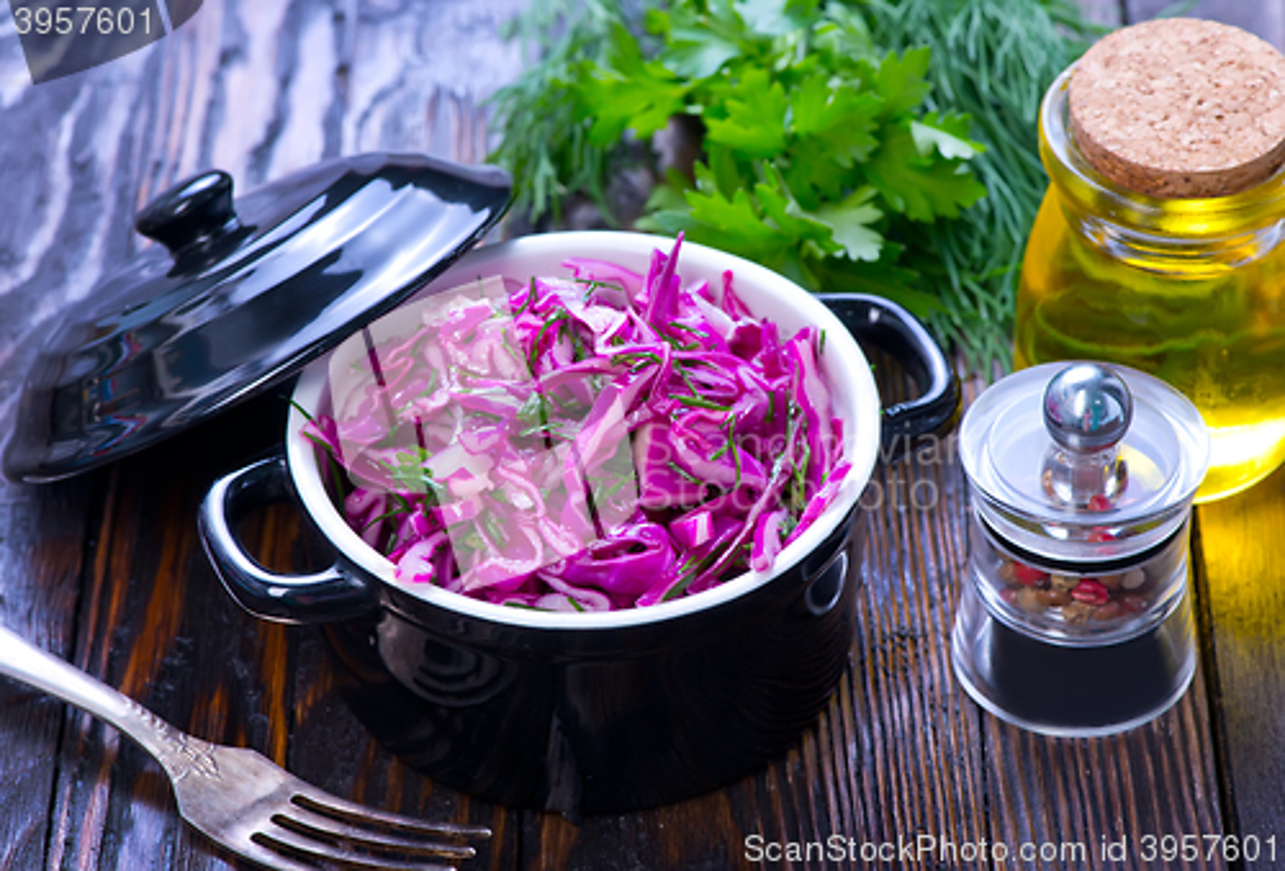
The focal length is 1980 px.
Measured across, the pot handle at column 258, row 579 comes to 2.0 cm.
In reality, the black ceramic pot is 10.4 cm wide.
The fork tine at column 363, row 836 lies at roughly 36.1 cm from the camera.
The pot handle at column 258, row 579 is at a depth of 34.0 cm.
